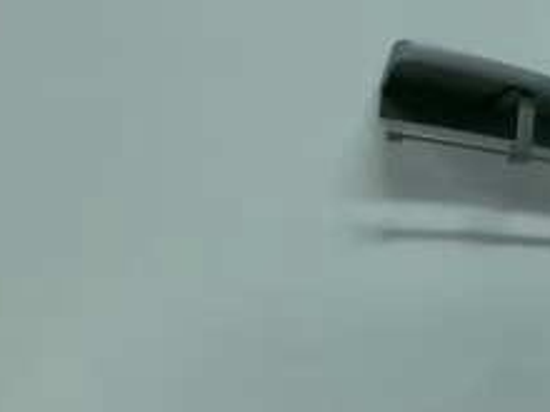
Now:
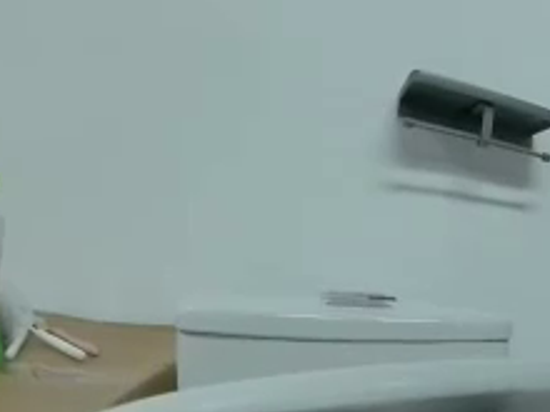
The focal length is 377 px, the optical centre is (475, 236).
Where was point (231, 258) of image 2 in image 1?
[140, 364]
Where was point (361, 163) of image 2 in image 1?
[322, 200]
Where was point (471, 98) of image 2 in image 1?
[496, 83]
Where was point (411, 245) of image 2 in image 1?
[409, 323]
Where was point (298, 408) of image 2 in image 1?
moved
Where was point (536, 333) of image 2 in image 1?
out of view
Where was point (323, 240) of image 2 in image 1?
[272, 329]
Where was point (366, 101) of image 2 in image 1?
[326, 95]
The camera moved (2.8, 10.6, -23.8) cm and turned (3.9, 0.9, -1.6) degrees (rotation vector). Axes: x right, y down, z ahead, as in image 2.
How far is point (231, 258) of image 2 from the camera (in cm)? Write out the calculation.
Match in image 1: (140, 364)
Lens distortion: too large to triangulate
Depth by eye ≈ 52.2 cm
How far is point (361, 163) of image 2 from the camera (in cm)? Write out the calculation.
Match in image 1: (322, 200)
Lens distortion: too large to triangulate
Depth by eye ≈ 61.4 cm
